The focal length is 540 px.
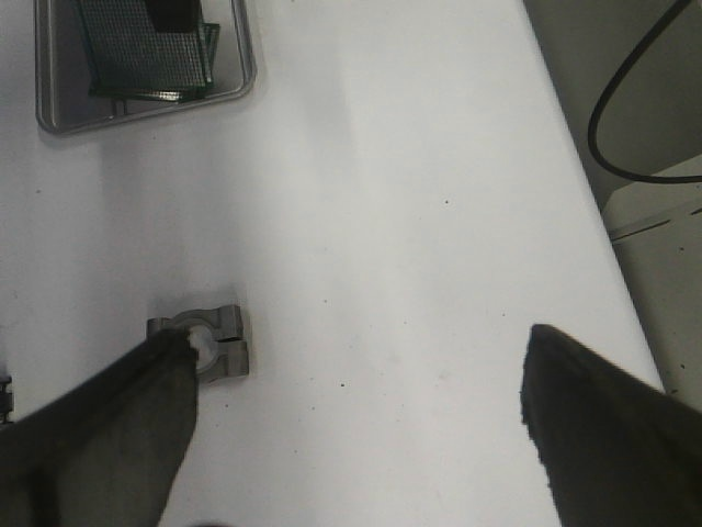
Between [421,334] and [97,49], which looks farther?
[97,49]

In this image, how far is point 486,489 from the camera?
27.7cm

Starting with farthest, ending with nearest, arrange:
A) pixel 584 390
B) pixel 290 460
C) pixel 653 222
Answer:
pixel 653 222 > pixel 290 460 > pixel 584 390

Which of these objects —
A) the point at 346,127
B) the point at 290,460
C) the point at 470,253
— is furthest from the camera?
the point at 346,127

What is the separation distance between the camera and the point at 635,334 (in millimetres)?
292

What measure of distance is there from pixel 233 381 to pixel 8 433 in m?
0.238

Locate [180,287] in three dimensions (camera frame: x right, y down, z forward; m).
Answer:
(-0.102, 0.028, 0.320)

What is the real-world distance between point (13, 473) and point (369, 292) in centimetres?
25.4

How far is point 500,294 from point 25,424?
0.863 feet

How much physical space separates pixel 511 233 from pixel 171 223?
204mm

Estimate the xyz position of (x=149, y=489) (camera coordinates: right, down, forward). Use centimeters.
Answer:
(-3.4, 4.2, 9.2)

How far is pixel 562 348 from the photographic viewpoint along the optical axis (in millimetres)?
97

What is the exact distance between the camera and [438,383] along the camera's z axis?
0.962 feet

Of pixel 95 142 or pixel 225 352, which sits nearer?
pixel 225 352

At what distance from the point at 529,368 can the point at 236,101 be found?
0.291 m

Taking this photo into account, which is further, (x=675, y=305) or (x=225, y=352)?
(x=675, y=305)

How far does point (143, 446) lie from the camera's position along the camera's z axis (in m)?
0.088

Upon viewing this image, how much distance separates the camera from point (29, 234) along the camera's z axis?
33.7 centimetres

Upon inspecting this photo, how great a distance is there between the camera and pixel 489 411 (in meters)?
0.287

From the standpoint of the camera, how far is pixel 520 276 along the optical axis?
1.001 ft

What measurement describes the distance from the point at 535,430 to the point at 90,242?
11.88 inches

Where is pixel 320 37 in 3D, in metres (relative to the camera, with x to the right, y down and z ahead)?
(-0.021, -0.134, 0.360)

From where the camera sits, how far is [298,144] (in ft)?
1.114
